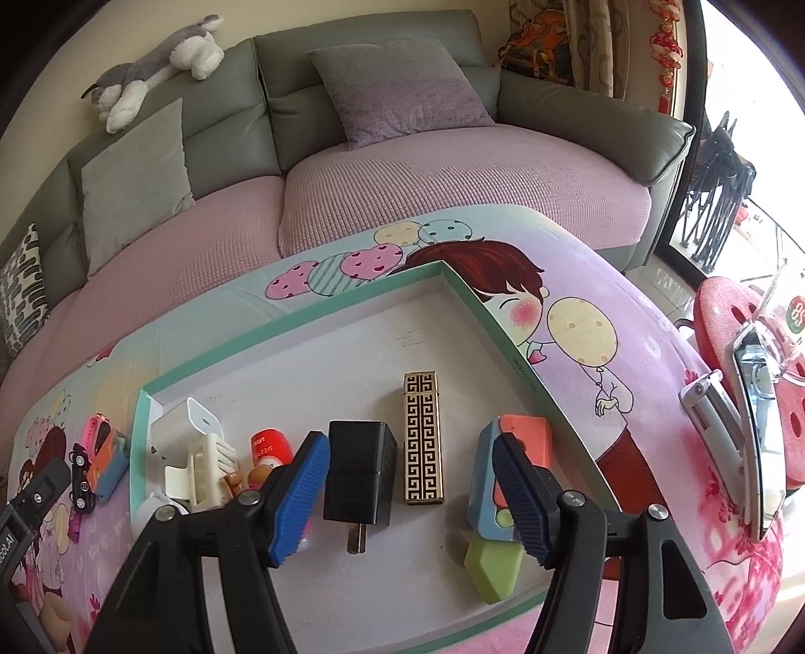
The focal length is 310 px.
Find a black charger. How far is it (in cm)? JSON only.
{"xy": [360, 473], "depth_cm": 13.5}
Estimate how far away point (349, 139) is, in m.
0.588
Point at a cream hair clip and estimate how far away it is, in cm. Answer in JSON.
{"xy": [202, 468], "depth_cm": 15.5}
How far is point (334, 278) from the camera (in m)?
0.284
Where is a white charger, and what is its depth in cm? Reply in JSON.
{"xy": [186, 423], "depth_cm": 15.9}
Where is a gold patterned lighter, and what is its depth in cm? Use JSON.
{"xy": [423, 438], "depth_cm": 16.6}
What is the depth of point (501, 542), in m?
0.128
